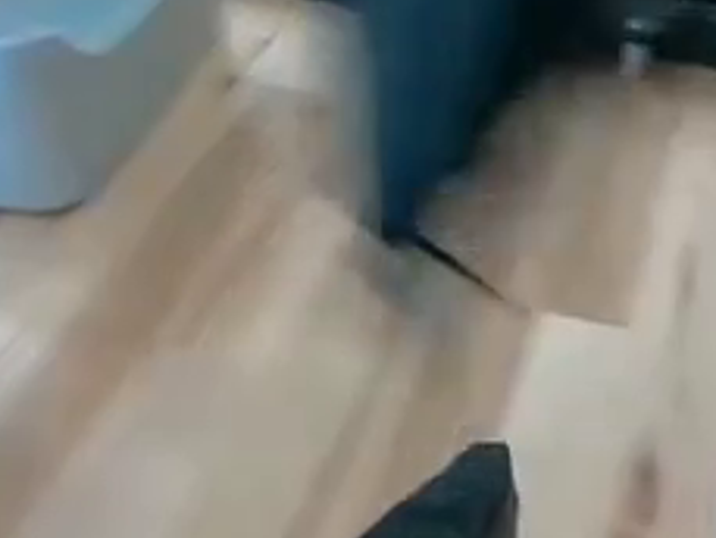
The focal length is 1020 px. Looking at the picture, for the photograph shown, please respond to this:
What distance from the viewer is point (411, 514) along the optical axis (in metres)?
0.08

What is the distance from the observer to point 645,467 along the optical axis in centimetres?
32.8

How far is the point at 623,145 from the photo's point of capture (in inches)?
18.40

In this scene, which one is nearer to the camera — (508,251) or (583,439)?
(583,439)

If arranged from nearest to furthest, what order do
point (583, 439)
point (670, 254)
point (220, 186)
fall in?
point (583, 439), point (670, 254), point (220, 186)

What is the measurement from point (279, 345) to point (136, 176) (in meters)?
0.12

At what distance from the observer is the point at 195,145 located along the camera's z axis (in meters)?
0.48

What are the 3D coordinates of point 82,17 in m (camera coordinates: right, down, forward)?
(-0.137, -0.128, 0.559)

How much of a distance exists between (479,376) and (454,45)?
261mm

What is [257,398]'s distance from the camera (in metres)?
0.36

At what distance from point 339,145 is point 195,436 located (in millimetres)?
173

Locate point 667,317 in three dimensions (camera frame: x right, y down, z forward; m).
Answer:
(0.120, 0.019, 0.381)

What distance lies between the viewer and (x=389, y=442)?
344 millimetres

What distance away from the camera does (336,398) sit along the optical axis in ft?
1.18

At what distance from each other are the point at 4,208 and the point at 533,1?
0.37m

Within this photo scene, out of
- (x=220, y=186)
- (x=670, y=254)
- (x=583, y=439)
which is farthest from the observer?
(x=220, y=186)

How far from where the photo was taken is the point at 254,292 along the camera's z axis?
404 mm

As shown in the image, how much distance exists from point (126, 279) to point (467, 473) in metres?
0.33

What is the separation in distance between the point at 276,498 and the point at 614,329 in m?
0.14

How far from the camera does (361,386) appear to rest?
364 millimetres

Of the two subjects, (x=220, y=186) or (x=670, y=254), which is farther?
(x=220, y=186)

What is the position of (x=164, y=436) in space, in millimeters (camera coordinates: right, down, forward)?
(-63, 56, 352)
